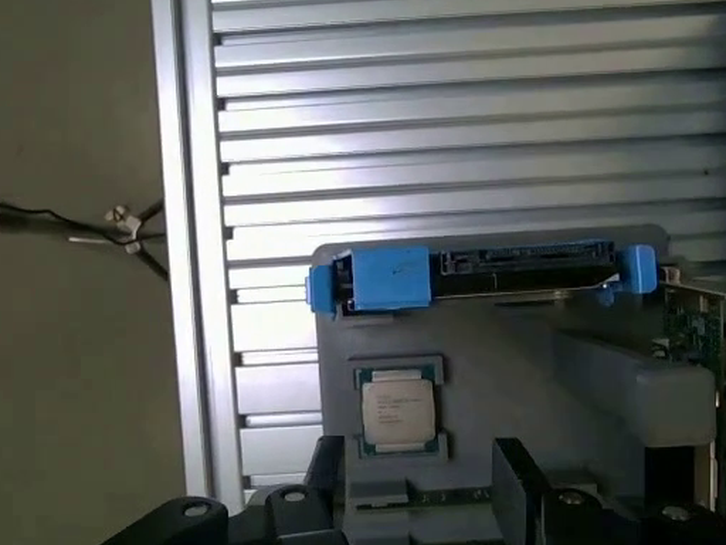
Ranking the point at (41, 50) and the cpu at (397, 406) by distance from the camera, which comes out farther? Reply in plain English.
The point at (41, 50).
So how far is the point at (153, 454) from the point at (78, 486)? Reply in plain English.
183 mm or so.
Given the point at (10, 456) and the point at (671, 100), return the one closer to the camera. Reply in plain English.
The point at (671, 100) is nearer the lens.
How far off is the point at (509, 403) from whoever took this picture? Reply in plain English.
About 334 mm.
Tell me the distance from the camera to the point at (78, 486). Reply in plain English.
Roughly 1187 mm from the viewpoint.
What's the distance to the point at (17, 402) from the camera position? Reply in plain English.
About 1196 mm from the camera.
